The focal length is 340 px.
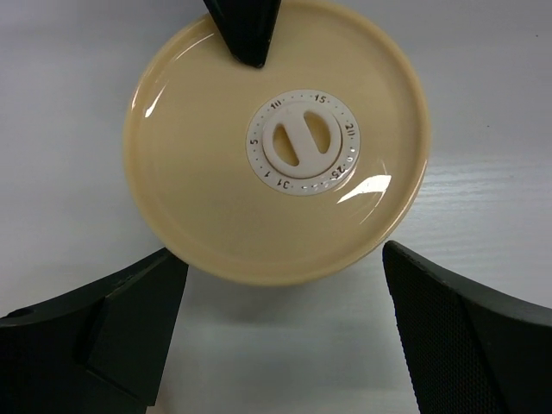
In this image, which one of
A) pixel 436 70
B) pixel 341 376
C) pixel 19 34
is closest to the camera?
pixel 341 376

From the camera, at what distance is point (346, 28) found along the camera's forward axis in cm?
13.0

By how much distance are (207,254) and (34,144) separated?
170 millimetres

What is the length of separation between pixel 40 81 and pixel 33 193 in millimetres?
77

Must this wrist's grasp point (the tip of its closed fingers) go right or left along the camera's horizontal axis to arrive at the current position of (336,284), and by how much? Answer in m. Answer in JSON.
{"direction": "right", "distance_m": 0.029}

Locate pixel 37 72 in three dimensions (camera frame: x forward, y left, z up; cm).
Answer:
(22.2, 16.2, 9.0)

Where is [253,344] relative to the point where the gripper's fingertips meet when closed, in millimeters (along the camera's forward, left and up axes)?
(27, 15, -53)

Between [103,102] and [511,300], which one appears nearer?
[511,300]

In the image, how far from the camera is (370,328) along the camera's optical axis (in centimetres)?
17.2

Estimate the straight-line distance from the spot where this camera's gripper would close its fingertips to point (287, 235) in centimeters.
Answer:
3.2

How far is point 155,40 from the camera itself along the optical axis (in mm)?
219

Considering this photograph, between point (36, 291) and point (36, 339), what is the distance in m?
0.163

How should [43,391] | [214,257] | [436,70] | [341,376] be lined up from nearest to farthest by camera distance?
[43,391]
[214,257]
[341,376]
[436,70]

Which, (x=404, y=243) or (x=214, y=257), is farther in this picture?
(x=404, y=243)

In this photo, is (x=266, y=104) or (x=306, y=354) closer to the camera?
(x=266, y=104)

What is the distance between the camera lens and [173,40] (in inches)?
5.27

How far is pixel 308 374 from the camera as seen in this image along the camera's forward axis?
170 millimetres

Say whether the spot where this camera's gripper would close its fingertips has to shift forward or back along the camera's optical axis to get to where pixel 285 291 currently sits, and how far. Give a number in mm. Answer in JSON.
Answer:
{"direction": "forward", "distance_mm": 31}

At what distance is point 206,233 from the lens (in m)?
0.121

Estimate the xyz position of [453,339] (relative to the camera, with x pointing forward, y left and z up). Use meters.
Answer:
(0.087, -0.045, -0.034)

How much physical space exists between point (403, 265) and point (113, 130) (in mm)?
185

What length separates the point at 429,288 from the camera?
0.101 metres

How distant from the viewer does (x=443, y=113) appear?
0.191 meters

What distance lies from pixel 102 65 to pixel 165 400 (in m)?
0.207

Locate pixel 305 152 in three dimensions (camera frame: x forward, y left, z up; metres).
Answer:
(0.122, -0.009, 0.020)

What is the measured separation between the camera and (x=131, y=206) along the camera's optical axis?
198 mm

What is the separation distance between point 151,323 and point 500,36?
9.39 inches
